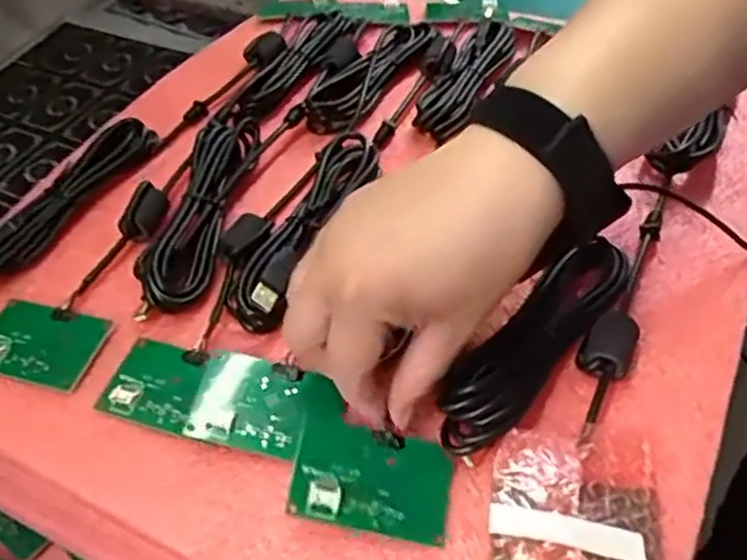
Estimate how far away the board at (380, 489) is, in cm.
31.4
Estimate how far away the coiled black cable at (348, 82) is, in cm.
51.3
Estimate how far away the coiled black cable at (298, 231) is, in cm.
41.4
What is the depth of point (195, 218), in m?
0.414
